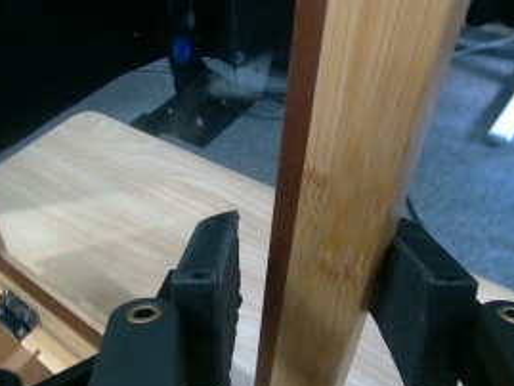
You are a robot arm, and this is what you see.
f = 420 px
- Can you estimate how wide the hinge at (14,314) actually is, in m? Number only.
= 0.017
